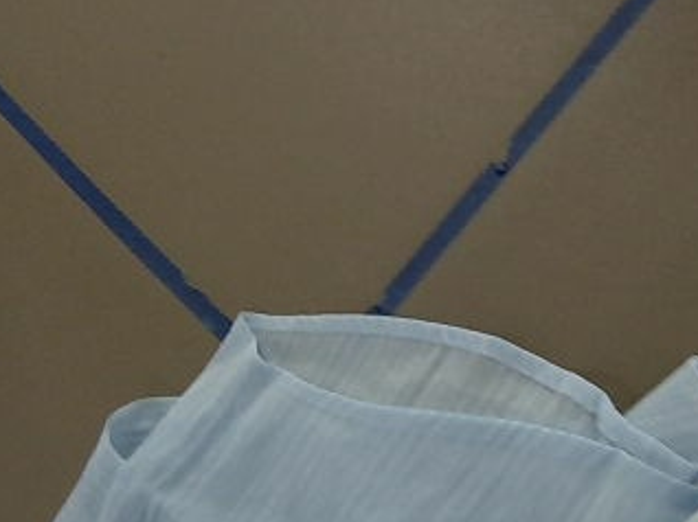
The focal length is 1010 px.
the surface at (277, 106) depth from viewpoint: 46.8 cm
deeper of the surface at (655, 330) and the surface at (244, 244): the surface at (244, 244)
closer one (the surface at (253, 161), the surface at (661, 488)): the surface at (661, 488)
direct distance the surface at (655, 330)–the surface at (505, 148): 9.9 cm
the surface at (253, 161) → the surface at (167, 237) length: 5.3 cm
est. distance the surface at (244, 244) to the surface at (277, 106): 6.7 cm
